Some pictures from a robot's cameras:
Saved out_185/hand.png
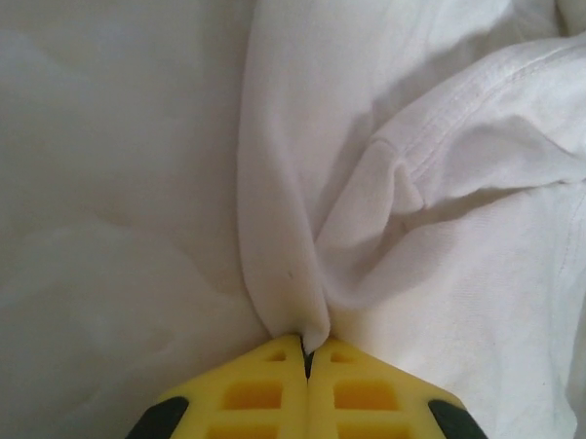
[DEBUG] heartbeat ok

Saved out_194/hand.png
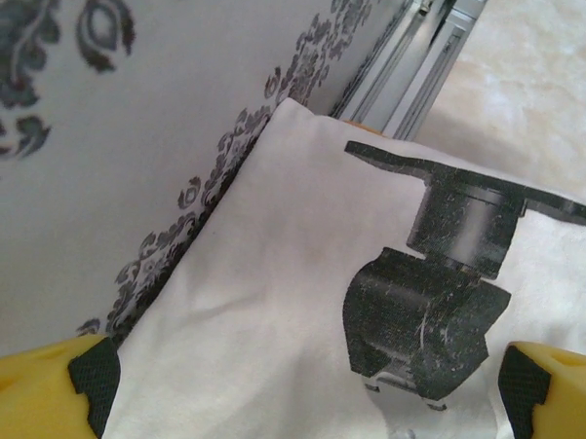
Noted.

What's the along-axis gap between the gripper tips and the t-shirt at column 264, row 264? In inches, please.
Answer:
approx. 2.7 inches
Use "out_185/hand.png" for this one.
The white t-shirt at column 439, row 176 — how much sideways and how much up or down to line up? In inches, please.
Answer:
1.6 inches to the right; 1.2 inches up
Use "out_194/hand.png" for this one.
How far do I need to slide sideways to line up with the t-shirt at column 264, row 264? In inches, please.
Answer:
0.7 inches to the left
